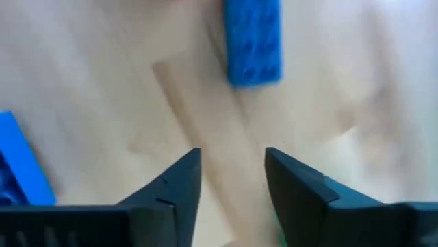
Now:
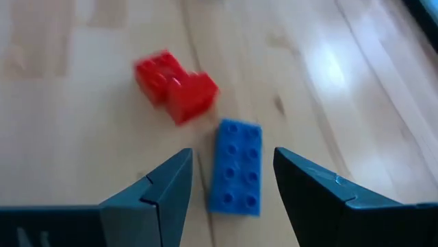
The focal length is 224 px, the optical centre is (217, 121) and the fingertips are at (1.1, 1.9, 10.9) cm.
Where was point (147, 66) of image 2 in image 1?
out of view
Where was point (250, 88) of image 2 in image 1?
out of view
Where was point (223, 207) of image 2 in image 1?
[245, 79]
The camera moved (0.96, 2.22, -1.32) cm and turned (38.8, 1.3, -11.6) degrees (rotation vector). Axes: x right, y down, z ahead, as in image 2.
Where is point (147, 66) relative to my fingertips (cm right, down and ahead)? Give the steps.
In image 1: out of view, so can't triangulate
Estimated depth ≈ 16.2 cm
Right of the camera = (x - centre x) × depth / focal length = (147 - 217) × 16.2 / 224 = -5.1 cm
Down from the camera = (y - centre y) × depth / focal length = (66 - 121) × 16.2 / 224 = -4.0 cm
From the fingertips = (right, down, depth) - fingertips = (-5.1, -4.0, 16.2) - (1.1, 1.9, 10.9) = (-6.2, -5.9, 5.3) cm
Between the fingers? no
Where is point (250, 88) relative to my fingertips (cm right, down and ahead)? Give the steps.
In image 1: out of view, so can't triangulate
Estimated depth ≈ 20.4 cm
Right of the camera = (x - centre x) × depth / focal length = (250 - 217) × 20.4 / 224 = 3.0 cm
Down from the camera = (y - centre y) × depth / focal length = (88 - 121) × 20.4 / 224 = -3.0 cm
From the fingertips = (right, down, depth) - fingertips = (3.0, -3.0, 20.4) - (1.1, 1.9, 10.9) = (1.9, -4.9, 9.5) cm
Between the fingers? no
